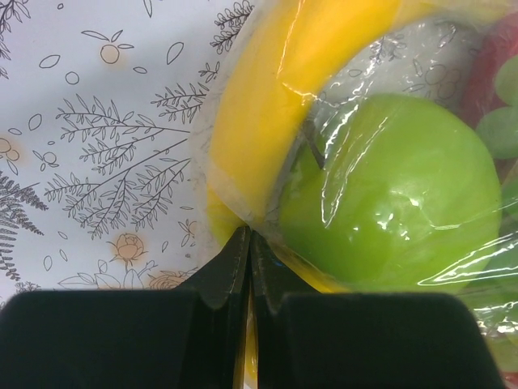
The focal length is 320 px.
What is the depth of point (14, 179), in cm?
17.2
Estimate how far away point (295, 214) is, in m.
0.142
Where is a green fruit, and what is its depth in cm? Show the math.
Location: (396, 214)
Endpoints: (282, 192), (499, 192)
Apparent size = 499 - 282 = 217 px
Physical size ≈ 8.9 cm
Depth = focal length · physical size / apparent size = 320 · 8.9 / 217 = 13.1 cm
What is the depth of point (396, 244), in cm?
12.7
